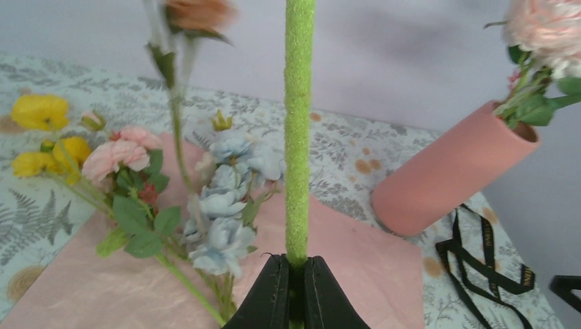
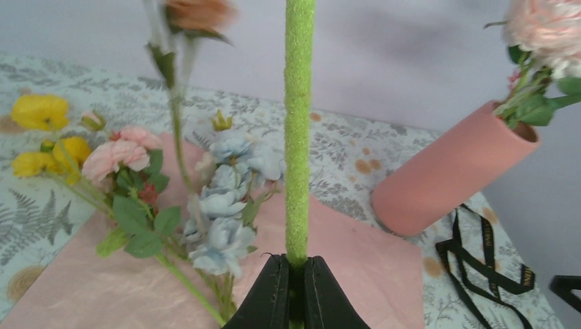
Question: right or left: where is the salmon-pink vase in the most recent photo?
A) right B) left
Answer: A

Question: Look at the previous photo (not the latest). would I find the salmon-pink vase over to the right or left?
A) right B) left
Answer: A

